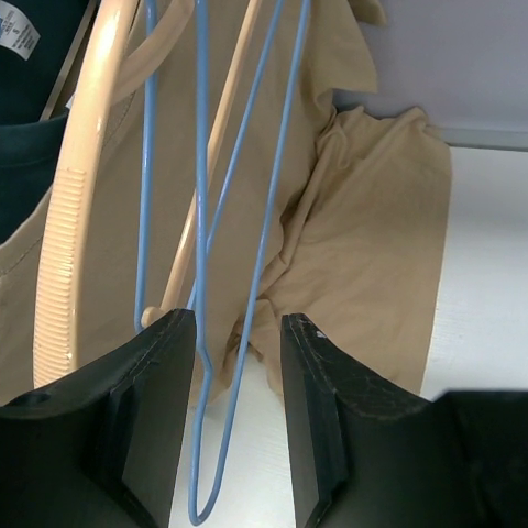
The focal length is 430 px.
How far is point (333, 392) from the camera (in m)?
0.08
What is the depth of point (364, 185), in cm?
55.5
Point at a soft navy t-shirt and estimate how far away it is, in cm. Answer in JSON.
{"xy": [12, 149], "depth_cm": 26.4}
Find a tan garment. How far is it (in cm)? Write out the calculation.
Location: (358, 266)
Edges: (285, 241), (440, 265)
Size in the image = sqrt((440 - 285)**2 + (265 - 241)**2) = 157 px
Actual size ~ 18.8 cm
Distance from the camera = focal length * actual size / size in the image = 430 * 18.8 / 157 = 51.5 cm
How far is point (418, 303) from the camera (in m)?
0.50
